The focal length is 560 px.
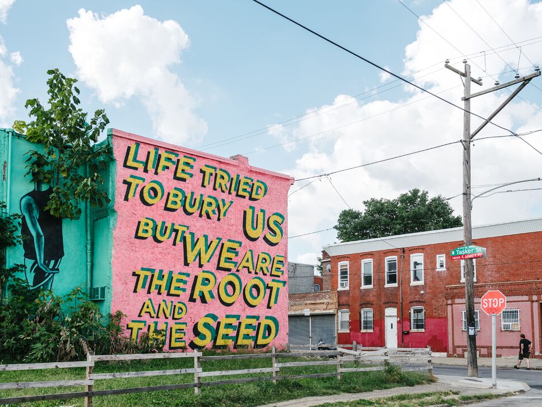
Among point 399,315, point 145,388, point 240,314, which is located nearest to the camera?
point 145,388

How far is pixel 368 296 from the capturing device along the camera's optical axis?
44.5m

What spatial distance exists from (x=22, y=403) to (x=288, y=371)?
8561mm

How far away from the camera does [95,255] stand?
19.6 m

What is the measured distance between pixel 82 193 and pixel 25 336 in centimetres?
477

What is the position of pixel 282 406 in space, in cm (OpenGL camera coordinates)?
(25, -456, -1261)

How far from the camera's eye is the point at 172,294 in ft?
66.9

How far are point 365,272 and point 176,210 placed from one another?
2705 centimetres

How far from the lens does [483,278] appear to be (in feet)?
124

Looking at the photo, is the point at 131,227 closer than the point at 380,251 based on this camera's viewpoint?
Yes

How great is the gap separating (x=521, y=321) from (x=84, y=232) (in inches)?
1076

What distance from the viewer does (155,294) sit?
19.9m

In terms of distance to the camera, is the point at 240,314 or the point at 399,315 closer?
the point at 240,314

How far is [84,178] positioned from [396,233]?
4282 centimetres

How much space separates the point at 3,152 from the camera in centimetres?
1808

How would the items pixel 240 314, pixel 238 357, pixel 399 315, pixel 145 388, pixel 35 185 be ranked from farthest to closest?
pixel 399 315
pixel 240 314
pixel 35 185
pixel 238 357
pixel 145 388

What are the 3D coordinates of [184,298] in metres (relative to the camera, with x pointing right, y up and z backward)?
(-3.17, -3.48, -20.71)

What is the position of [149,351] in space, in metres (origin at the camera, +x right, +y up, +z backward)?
(-4.05, -4.91, -18.77)

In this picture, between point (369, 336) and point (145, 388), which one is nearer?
point (145, 388)

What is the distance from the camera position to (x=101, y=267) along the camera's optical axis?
19.2 m

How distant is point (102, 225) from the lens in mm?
19407

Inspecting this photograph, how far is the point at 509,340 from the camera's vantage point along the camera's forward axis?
116 ft

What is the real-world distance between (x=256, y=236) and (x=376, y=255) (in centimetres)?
2289
